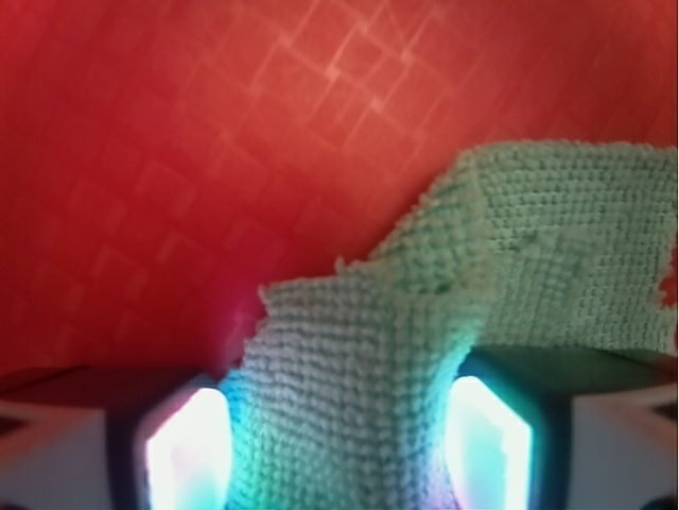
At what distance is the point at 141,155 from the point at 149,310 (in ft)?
0.102

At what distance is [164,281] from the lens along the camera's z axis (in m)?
0.071

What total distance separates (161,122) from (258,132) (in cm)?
1.8

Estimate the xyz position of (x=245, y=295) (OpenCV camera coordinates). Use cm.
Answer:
(-1.6, 0.7, 7.3)

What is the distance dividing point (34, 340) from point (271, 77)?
0.241 feet

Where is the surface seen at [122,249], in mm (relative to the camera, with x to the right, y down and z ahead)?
(-40, -2, 69)

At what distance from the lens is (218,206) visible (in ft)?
0.226

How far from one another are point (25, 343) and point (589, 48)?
0.135 metres

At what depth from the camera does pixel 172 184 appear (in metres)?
0.067

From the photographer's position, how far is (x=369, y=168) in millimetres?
70

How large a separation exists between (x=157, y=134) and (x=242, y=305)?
0.122 feet

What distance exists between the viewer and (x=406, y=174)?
0.232 ft

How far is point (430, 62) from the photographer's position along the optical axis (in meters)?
0.066

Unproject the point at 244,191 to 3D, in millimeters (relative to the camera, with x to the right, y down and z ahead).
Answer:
(-15, -13, 69)

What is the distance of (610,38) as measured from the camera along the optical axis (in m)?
0.066

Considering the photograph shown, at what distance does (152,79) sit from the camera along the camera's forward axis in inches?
2.46

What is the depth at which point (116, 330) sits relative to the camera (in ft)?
0.236
